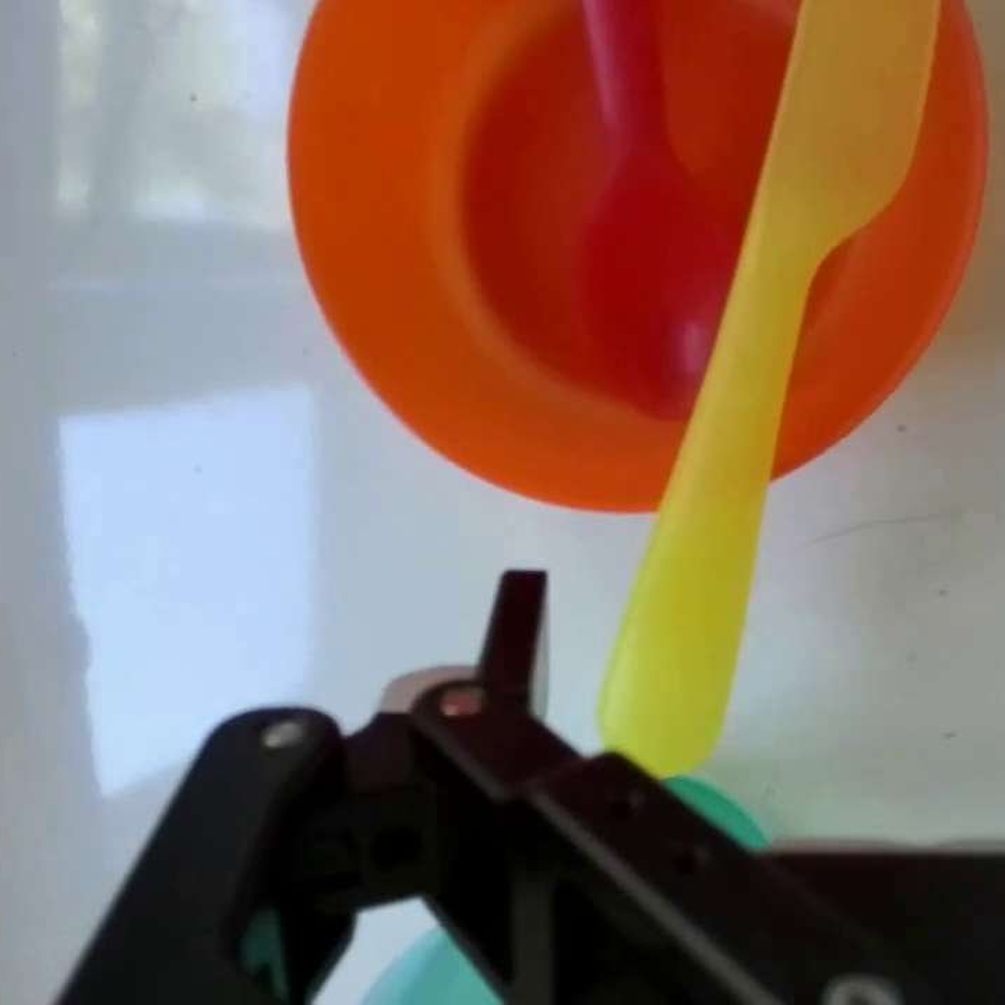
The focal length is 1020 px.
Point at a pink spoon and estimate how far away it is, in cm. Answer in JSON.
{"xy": [658, 246], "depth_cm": 20.3}
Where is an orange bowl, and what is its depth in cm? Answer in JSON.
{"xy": [447, 137], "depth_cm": 21.1}
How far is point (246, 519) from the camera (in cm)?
24.7
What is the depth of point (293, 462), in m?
0.242
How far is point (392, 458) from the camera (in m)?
0.237
